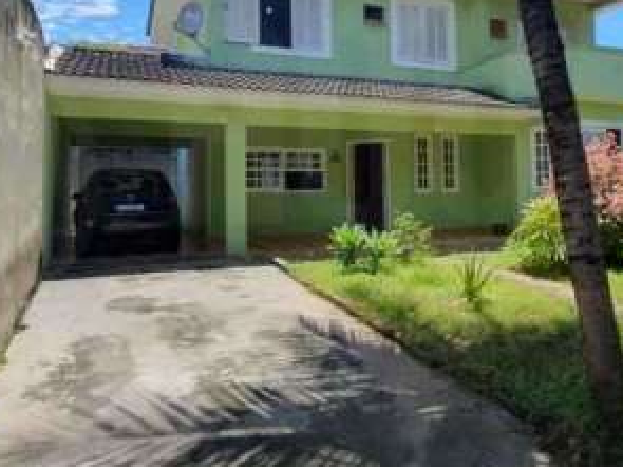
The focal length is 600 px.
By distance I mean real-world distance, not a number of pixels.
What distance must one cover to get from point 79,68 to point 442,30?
29.5 ft

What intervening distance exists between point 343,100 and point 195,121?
9.10ft

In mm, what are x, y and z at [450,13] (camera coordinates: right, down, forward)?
(3705, -5824, 14929)

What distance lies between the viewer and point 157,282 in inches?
379

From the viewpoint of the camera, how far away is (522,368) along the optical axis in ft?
16.5

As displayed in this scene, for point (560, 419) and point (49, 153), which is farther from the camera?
point (49, 153)

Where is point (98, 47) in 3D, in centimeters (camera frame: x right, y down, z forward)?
(-530, -477, 1540)

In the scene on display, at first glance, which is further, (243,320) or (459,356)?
(243,320)

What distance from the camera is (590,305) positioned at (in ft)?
12.2

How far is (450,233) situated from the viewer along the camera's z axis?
1494 cm

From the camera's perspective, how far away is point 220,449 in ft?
13.4

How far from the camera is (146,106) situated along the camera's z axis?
1072 cm

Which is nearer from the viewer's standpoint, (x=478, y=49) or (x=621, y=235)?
(x=621, y=235)

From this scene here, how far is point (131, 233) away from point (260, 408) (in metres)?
7.95

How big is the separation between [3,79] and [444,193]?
37.7ft

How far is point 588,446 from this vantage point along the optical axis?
3631 mm

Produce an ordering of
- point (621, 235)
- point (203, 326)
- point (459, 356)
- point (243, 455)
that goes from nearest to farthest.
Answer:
point (243, 455)
point (459, 356)
point (203, 326)
point (621, 235)

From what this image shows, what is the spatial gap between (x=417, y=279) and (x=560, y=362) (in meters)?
3.54

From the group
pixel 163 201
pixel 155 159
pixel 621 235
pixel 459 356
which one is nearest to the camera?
pixel 459 356

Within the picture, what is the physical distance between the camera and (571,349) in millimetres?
5414

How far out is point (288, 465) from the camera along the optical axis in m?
3.83

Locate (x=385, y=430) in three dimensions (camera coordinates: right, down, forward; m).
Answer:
(0.53, 1.31, 4.25)

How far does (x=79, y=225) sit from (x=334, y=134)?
6.13 metres
